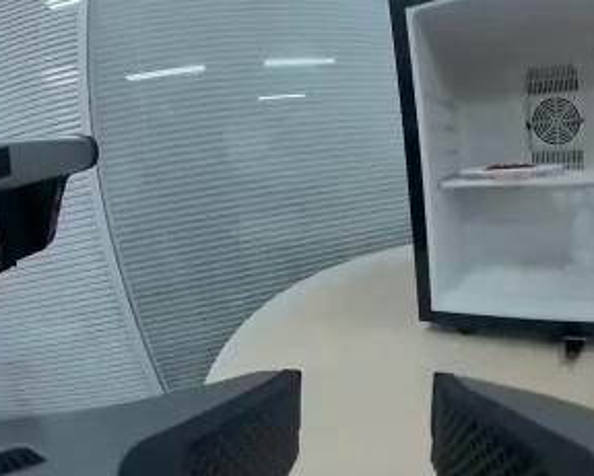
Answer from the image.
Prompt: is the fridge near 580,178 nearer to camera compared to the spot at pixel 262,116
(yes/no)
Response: yes

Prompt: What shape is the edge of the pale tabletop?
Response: Rounded

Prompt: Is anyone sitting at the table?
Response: No, nobody is seen at the table.

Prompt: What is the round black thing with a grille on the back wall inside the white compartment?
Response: A fan

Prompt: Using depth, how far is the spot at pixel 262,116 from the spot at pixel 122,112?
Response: roughly 44.0 cm

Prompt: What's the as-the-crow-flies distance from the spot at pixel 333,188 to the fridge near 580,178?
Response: roughly 79.3 cm

